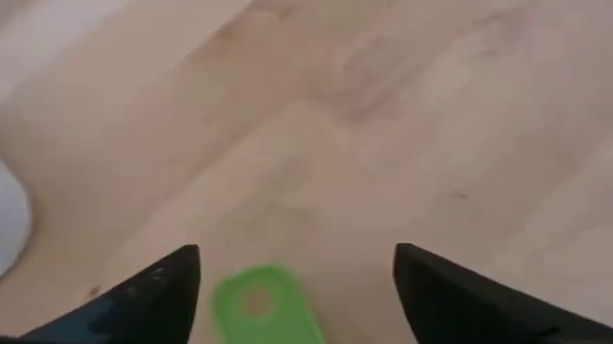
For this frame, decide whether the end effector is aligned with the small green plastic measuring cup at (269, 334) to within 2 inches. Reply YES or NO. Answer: YES
